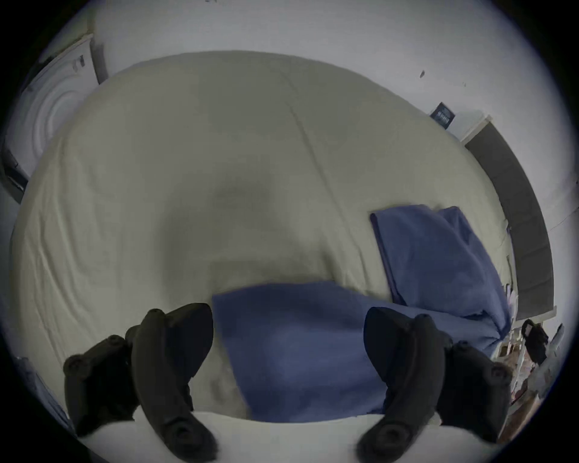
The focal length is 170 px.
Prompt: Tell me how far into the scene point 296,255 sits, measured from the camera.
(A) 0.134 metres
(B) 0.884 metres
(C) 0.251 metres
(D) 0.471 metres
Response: A

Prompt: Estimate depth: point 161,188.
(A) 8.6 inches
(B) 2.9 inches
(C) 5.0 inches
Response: C

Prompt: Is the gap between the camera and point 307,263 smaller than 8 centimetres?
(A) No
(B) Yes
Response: A

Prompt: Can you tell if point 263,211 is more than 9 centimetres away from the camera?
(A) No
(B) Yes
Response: B

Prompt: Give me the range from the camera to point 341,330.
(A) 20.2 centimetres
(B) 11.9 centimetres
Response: B

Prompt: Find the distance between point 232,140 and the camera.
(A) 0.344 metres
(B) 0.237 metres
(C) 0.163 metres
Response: C

